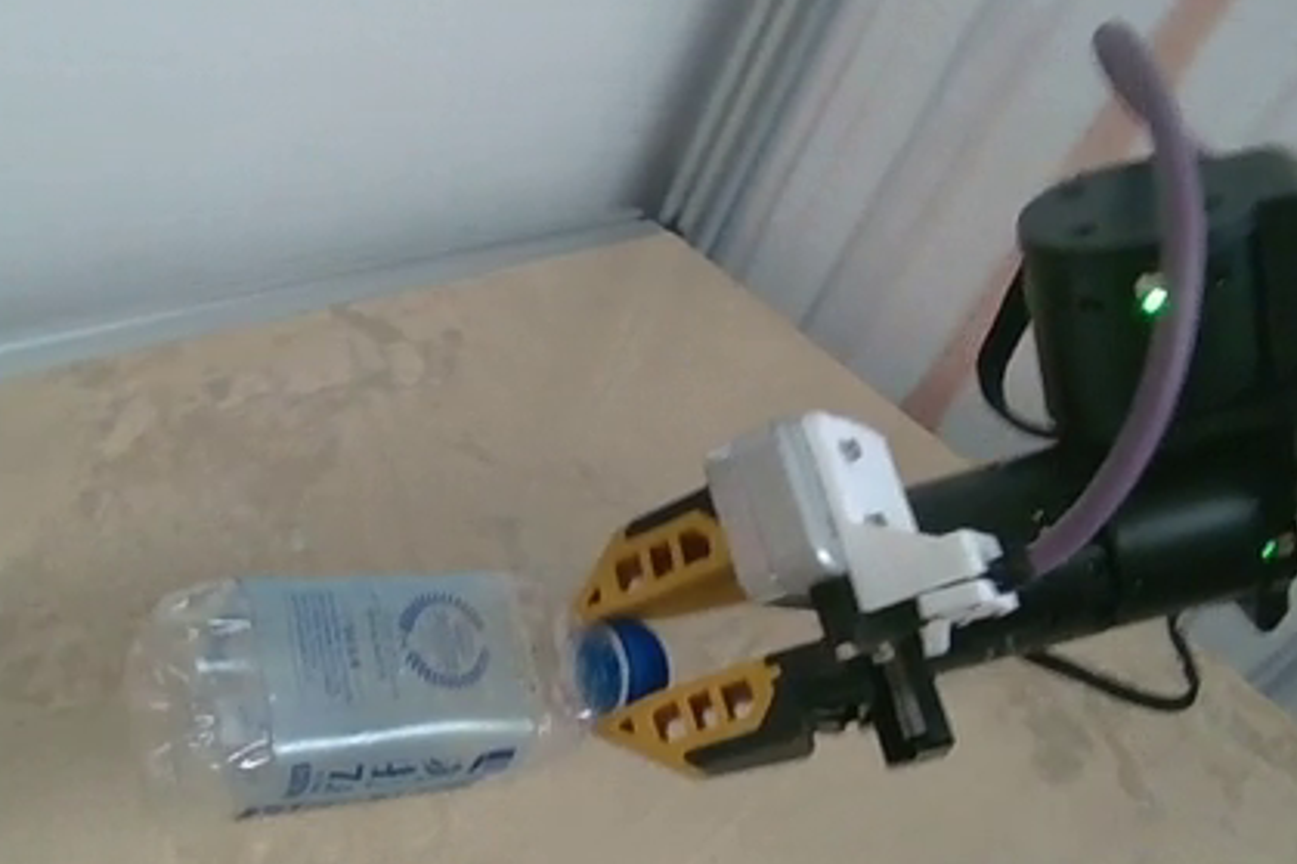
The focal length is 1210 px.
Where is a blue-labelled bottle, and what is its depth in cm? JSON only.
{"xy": [348, 698], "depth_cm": 31.6}
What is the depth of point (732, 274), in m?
1.013
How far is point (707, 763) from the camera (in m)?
0.352
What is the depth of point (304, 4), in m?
0.696
